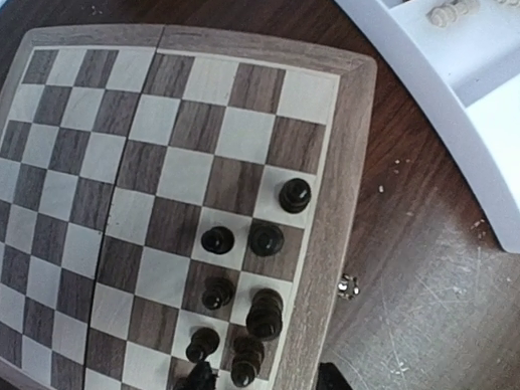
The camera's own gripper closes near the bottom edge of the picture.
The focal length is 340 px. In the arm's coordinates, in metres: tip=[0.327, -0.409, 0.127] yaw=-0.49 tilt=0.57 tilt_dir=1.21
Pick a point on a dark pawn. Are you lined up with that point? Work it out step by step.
Dark pawn: at (205, 341)
Going straight down, the gripper lands at: (276, 335)
Offset right in the picture ≈ -0.039 m
Offset up in the picture ≈ -0.010 m
Picture right, in the arm's axes = (cos(yaw), sin(yaw)) = (cos(-0.49), sin(-0.49)) = (0.882, -0.471)
Picture up, in the arm's axes = (-sin(yaw), cos(yaw)) = (0.471, 0.882)
Move = offset right * picture right + offset up * picture up = -0.039 * (0.882, -0.471) + (-0.010) * (0.471, 0.882) = (-0.039, 0.010) m
New position = tip + move = (0.327, -0.409) + (-0.039, 0.010) = (0.288, -0.399) m
Distance to move = sqrt((-0.039)^2 + 0.010^2) = 0.040 m
Lined up (within 0.02 m)? 0.040 >= 0.02, so no
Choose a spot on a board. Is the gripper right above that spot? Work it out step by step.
Board: at (138, 138)
Going straight down, the gripper lands at: (276, 335)
Offset right in the picture ≈ -0.086 m
Offset up in the picture ≈ 0.107 m
Picture right, in the arm's axes = (cos(yaw), sin(yaw)) = (cos(-0.49), sin(-0.49)) = (0.882, -0.471)
Picture up, in the arm's axes = (-sin(yaw), cos(yaw)) = (0.471, 0.882)
Move = offset right * picture right + offset up * picture up = -0.086 * (0.882, -0.471) + 0.107 * (0.471, 0.882) = (-0.025, 0.135) m
New position = tip + move = (0.327, -0.409) + (-0.025, 0.135) = (0.302, -0.274) m
Distance to move = sqrt((-0.025)^2 + 0.135^2) = 0.137 m
Lined up (within 0.02 m)? 0.137 >= 0.02, so no
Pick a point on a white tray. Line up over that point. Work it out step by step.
White tray: at (502, 122)
Going straight down, the gripper lands at: (276, 335)
Offset right in the picture ≈ 0.165 m
Offset up in the picture ≈ 0.128 m
Picture right, in the arm's axes = (cos(yaw), sin(yaw)) = (cos(-0.49), sin(-0.49)) = (0.882, -0.471)
Picture up, in the arm's axes = (-sin(yaw), cos(yaw)) = (0.471, 0.882)
Move = offset right * picture right + offset up * picture up = 0.165 * (0.882, -0.471) + 0.128 * (0.471, 0.882) = (0.206, 0.035) m
New position = tip + move = (0.327, -0.409) + (0.206, 0.035) = (0.533, -0.374) m
Distance to move = sqrt(0.206^2 + 0.035^2) = 0.209 m
Lined up before moving (within 0.02 m)? 0.209 >= 0.02, so no
